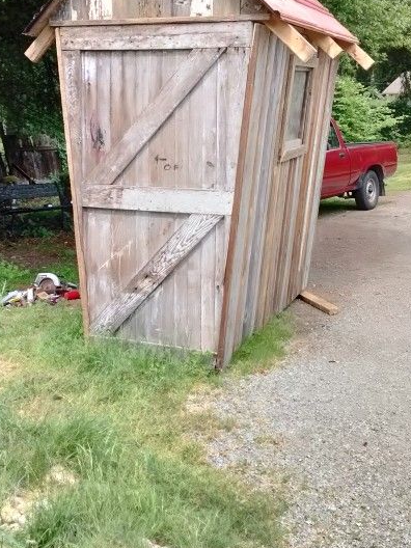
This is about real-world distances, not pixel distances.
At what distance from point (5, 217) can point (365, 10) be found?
21.1 feet

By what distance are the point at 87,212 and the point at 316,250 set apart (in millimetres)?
4944

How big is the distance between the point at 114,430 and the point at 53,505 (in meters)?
0.93

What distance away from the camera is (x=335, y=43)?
18.9ft

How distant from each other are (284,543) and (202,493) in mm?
482

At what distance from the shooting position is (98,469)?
3634 mm

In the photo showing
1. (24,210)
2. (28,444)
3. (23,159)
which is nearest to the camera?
(28,444)

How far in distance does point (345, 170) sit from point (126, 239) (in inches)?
277

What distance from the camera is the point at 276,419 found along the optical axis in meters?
4.72

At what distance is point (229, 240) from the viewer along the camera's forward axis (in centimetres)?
498

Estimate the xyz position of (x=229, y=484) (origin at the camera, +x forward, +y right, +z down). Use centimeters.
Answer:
(383, 12, 113)

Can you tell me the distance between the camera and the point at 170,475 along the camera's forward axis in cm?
374

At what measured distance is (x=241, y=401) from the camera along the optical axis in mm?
4953

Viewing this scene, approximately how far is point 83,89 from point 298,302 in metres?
3.42

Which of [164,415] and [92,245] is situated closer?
[164,415]

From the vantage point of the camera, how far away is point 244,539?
11.0ft

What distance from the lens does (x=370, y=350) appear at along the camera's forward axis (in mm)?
6059

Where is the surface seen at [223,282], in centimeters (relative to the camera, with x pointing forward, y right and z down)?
(509, 13, 6)

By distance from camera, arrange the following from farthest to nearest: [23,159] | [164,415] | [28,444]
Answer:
[23,159], [164,415], [28,444]

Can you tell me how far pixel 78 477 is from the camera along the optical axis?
3659 millimetres

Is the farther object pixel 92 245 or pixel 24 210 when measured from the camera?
pixel 24 210

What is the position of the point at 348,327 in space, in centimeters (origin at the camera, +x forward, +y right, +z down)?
(663, 136, 49)

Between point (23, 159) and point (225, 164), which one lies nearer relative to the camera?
point (225, 164)
